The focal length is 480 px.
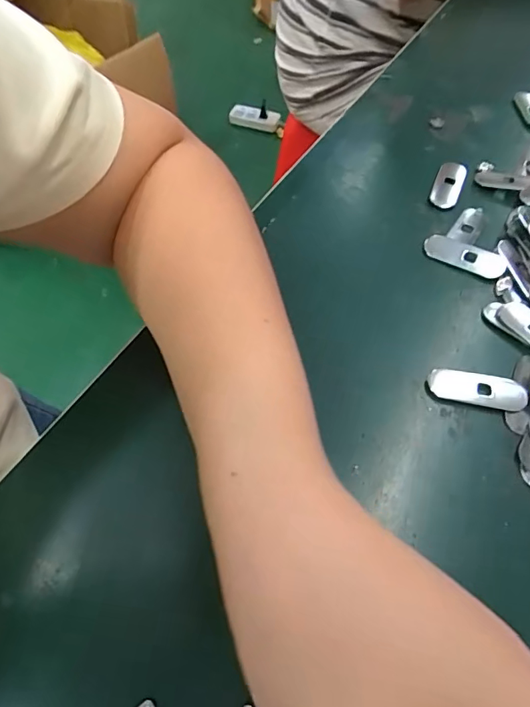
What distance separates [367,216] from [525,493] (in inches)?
8.04

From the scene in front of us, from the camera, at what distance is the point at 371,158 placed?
1.200 feet

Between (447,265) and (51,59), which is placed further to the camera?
(447,265)

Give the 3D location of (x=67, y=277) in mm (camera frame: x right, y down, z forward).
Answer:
(-492, -189, 1201)

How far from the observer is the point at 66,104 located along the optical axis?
19.5cm

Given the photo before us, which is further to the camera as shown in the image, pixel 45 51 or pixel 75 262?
pixel 75 262

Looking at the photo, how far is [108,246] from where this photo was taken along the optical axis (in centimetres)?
24.2

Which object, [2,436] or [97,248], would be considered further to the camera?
[2,436]

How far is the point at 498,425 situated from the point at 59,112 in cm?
24.9

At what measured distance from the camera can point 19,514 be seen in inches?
9.40

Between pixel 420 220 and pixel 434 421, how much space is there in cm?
15.0

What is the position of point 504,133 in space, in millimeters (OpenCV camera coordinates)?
(193, -177, 382)

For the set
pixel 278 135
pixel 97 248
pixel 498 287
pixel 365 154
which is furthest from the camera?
pixel 278 135

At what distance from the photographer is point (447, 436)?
9.76 inches

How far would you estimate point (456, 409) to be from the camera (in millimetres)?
253

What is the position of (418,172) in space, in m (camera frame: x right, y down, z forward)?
(0.114, -0.135, 0.353)

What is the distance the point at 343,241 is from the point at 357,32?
1.755ft

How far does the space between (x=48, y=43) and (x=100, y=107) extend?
0.098ft

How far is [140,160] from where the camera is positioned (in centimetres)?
24.6

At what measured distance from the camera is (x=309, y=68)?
2.440 feet

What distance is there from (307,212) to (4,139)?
20.8cm

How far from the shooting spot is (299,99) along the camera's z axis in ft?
2.58

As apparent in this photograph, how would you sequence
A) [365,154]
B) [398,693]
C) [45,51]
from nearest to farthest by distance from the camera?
[398,693] < [45,51] < [365,154]
